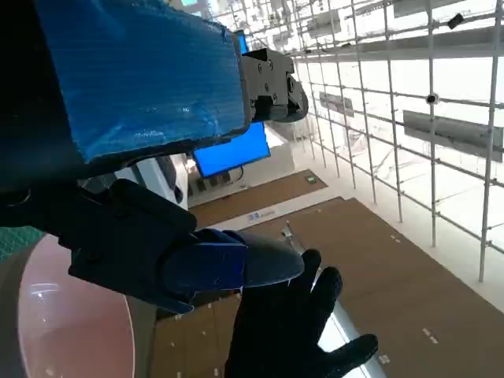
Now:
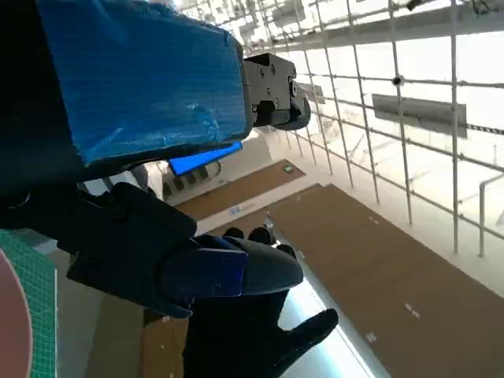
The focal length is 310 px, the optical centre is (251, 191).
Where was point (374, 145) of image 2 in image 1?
[401, 162]
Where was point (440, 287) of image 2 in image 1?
[462, 315]
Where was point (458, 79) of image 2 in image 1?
[497, 102]
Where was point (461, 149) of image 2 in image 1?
[495, 174]
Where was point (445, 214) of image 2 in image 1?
[472, 240]
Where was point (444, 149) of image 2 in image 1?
[476, 172]
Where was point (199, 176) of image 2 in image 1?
[221, 179]
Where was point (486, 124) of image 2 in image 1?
out of view
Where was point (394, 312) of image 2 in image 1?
[411, 336]
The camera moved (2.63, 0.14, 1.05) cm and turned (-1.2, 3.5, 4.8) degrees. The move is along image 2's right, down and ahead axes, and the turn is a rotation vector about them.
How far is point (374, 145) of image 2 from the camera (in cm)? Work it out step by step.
In image 1: (401, 162)
Lens distortion: small
With the camera's turn undone = (401, 162) rotated by (1.2, -3.5, -4.8) degrees = (376, 145)
Disparity in x = 376 - 374 = 2 px, too small to triangulate
Estimated depth ≈ 346.6 cm
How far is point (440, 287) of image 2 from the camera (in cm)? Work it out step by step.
In image 1: (462, 315)
Lens distortion: small
With the camera's turn undone = (462, 315) rotated by (1.2, -3.5, -4.8) degrees = (443, 286)
Disparity in x = 443 - 440 = 3 px, too small to triangulate
Estimated depth ≈ 218.2 cm
